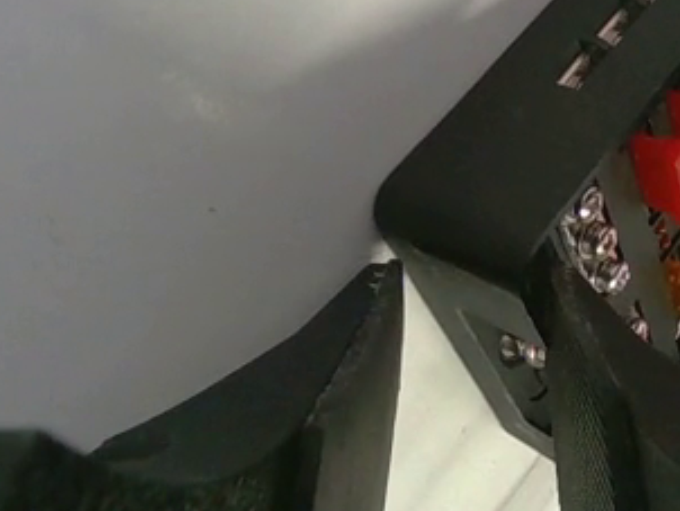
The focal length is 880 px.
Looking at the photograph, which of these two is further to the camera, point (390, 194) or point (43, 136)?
point (390, 194)

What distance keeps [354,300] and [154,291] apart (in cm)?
2.7

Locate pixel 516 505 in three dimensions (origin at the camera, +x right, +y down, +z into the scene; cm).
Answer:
(4.3, 6.0, 21.4)

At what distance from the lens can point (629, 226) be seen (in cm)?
15.2

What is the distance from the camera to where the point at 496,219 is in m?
0.129

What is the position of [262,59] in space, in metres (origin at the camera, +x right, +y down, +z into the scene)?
(-0.011, -0.027, 0.123)

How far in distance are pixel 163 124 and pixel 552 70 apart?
65 millimetres

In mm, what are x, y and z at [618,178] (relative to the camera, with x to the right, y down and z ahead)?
(47, -13, 145)

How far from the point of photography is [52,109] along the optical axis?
108 millimetres

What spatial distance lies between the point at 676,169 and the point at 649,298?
35mm

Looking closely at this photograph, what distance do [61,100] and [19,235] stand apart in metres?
0.017

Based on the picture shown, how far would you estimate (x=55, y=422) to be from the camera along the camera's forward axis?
12.5 cm

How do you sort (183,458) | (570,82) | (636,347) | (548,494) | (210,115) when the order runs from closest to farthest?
(183,458), (636,347), (210,115), (570,82), (548,494)

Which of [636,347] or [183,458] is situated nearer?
[183,458]

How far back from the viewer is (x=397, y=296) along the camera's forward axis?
13.7cm

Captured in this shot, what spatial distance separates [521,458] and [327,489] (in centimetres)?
12.5

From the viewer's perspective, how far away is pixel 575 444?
0.238 feet

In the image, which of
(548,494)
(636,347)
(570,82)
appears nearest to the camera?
(636,347)

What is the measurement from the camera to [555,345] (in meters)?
0.102

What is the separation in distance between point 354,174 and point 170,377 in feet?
0.134

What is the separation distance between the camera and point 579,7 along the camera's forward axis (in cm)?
15.1

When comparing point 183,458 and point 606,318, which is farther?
point 606,318

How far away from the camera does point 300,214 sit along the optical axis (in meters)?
0.138
